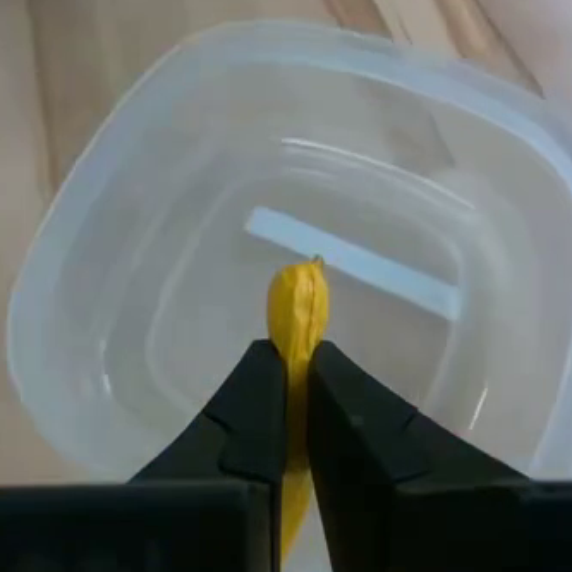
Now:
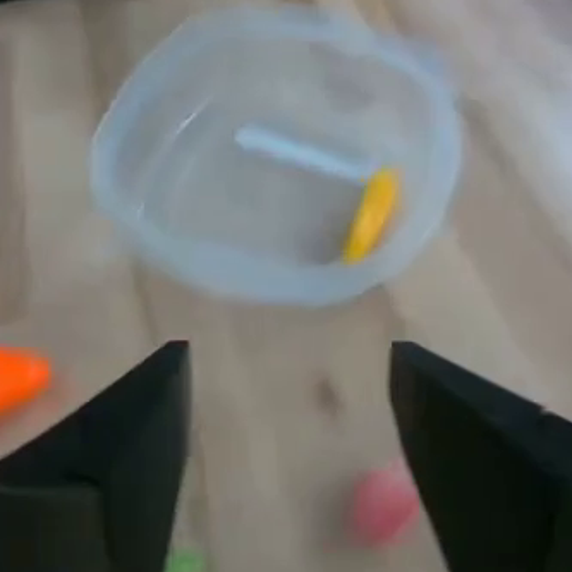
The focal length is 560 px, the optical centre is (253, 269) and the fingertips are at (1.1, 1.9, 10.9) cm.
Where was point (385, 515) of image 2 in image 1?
out of view
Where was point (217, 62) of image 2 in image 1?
[217, 104]
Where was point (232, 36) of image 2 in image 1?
[240, 68]
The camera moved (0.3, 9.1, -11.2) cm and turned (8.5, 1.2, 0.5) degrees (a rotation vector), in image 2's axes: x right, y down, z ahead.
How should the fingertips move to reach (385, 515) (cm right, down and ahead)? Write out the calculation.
Same point in image 1: out of view, so can't triangulate
Depth ~ 22.4 cm
Right of the camera = (x - centre x) * depth / focal length = (385 - 253) * 22.4 / 560 = 5.3 cm
Down from the camera = (y - centre y) * depth / focal length = (515 - 269) * 22.4 / 560 = 9.8 cm
From the fingertips = (right, down, depth) - fingertips = (5.3, 9.8, 22.4) - (1.1, 1.9, 10.9) = (4.2, 7.9, 11.5) cm
If I closed now, would that point be between the fingertips? no
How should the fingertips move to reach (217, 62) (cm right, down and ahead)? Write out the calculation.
Same point in image 1: (217, 104)
Lens distortion: small
Without the rotation = (217, 104) rotated by (-8.5, -1.2, -0.5) degrees = (205, 191)
Disparity in y = 191 - 62 = 129 px
Pixels from centre = 191 - 269 = -78 px
Depth = (focal length * move down - pixels from centre * move ahead) / disparity = (560 * 9.1 - (-78) * (-11.2)) / 129 = (5096 - 873.6) / 129 = 4222.4 / 129 = 32.7 cm
Right of the camera = (x - centre x) * depth / focal length = (217 - 253) * 32.7 / 560 = -2.1 cm
Down from the camera = (y - centre y) * depth / focal length = (62 - 269) * 32.7 / 560 = -12.1 cm
From the fingertips = (right, down, depth) - fingertips = (-2.1, -12.1, 32.7) - (1.1, 1.9, 10.9) = (-3.2, -14.0, 21.8) cm
If I closed now, would that point be between the fingertips? no
